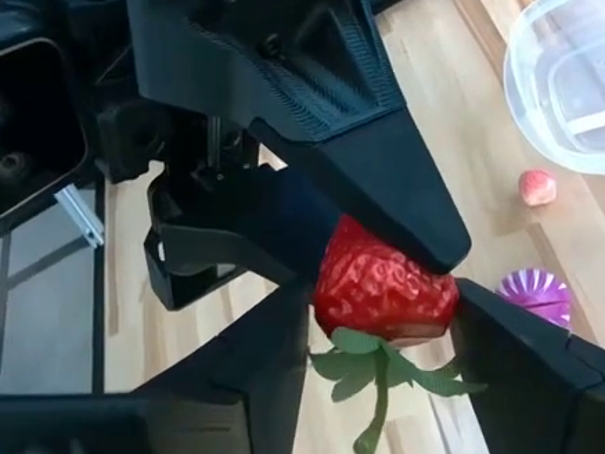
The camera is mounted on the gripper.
- claw tip to the red toy strawberry at <384, 303> distance: 1.6 centimeters
